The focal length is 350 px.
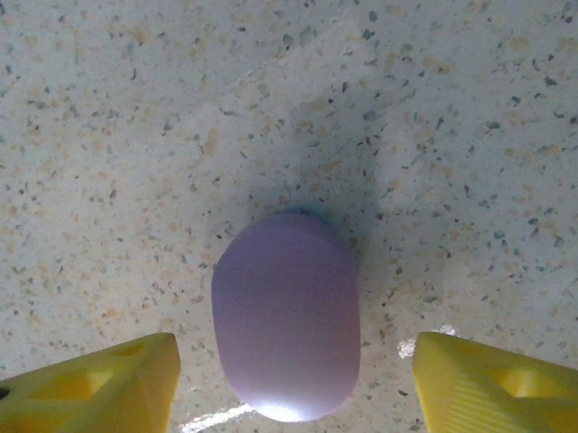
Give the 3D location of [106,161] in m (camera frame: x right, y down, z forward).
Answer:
(-0.060, -0.019, 0.115)

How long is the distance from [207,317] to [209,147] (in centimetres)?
5.9

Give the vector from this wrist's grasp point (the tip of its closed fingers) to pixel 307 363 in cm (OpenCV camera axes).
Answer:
(0.3, 0.4, 0.2)

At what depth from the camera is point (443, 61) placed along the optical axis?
0.314ft

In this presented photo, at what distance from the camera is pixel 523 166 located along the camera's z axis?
0.100 meters

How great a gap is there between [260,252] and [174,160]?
0.045 meters

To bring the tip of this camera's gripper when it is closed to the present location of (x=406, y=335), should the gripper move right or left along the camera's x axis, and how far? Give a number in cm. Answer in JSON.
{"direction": "right", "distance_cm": 3.7}

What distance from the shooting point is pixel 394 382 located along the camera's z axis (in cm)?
12.2

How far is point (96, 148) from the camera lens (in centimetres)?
11.4

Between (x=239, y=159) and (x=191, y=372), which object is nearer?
(x=239, y=159)

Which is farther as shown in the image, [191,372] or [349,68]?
[191,372]

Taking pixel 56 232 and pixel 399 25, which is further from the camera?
pixel 56 232

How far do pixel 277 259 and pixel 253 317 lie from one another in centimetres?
1.8

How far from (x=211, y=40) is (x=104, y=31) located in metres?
0.033

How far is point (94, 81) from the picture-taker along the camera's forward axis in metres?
0.109

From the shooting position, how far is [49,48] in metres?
0.108

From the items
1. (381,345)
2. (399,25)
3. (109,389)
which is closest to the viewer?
(109,389)

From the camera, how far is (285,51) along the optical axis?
0.100 meters

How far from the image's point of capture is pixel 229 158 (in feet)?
0.359

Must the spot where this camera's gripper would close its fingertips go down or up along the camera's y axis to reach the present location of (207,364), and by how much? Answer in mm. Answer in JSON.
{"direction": "down", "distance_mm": 19}

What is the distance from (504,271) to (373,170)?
5.1 centimetres

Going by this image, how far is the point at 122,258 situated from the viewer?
123mm

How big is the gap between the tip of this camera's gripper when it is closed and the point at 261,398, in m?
0.020

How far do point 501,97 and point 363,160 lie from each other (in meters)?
0.041

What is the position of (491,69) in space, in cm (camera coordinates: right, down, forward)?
(5.5, -4.1, 9.5)

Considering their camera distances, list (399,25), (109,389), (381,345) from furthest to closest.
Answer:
(381,345), (399,25), (109,389)

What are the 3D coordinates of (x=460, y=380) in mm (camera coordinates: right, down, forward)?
(34, 32, 69)
